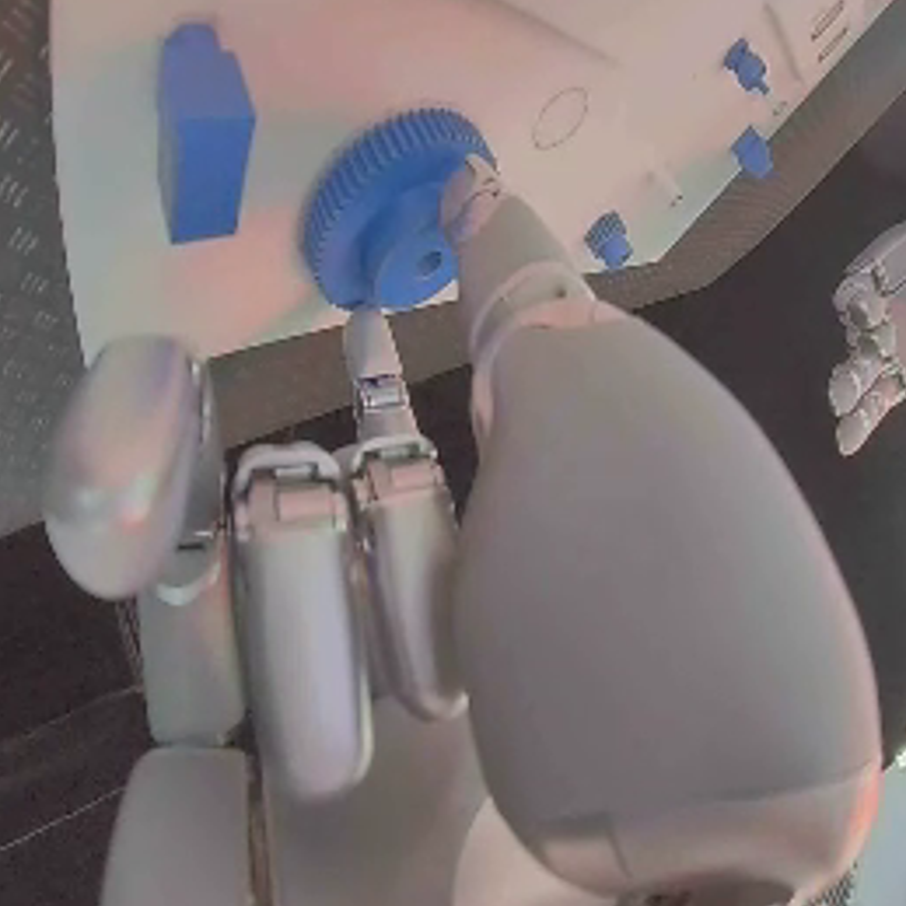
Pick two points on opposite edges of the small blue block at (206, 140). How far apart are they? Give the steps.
Real size ≈ 3.0 cm
Edge pixels: (206, 26), (206, 236)
Size in the image = 236 − 26 = 210 px
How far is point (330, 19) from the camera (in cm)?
7.8
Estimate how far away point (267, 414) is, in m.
0.195
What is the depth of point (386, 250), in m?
0.116
